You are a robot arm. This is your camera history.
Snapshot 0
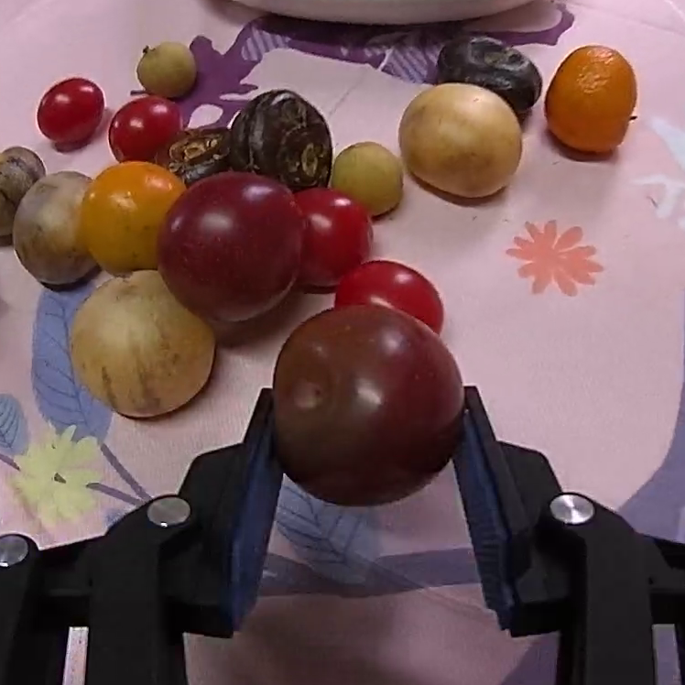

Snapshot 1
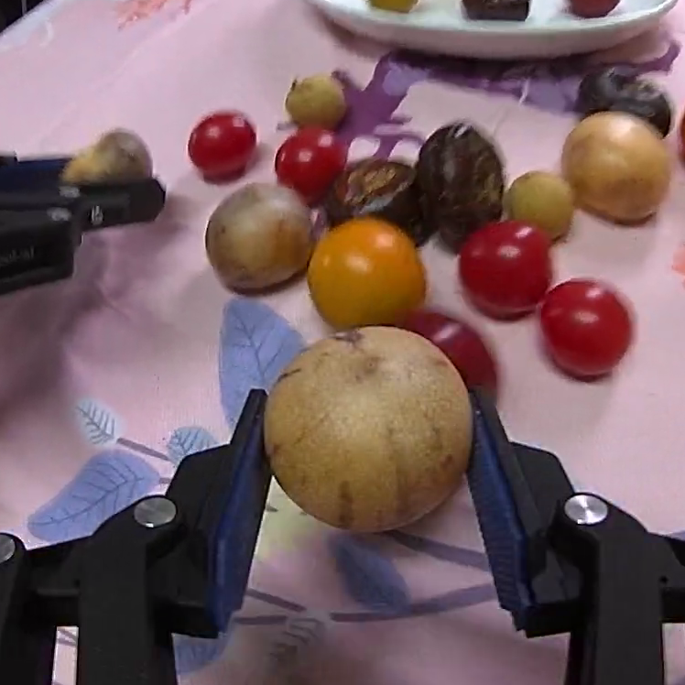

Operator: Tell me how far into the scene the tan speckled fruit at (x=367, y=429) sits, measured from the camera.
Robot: 0.094 m.
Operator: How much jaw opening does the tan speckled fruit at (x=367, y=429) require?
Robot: 0.039 m.
